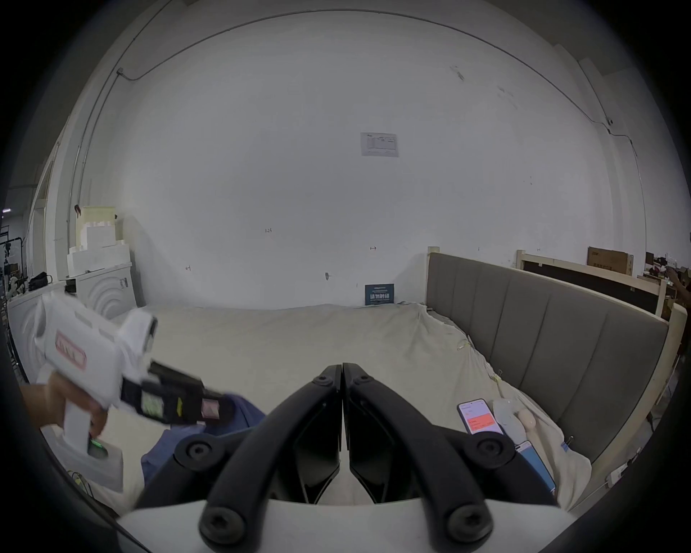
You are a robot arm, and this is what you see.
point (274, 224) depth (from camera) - 1.08 metres
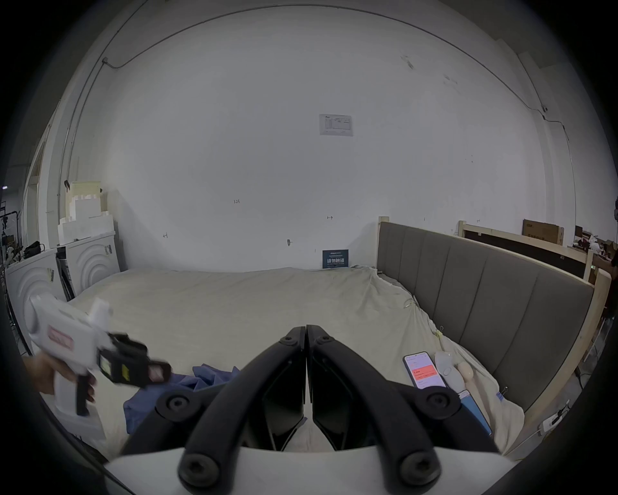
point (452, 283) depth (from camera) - 0.45 metres
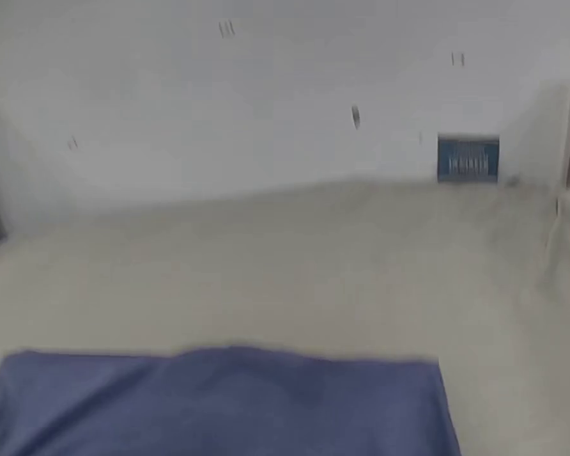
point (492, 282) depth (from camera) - 0.43 metres
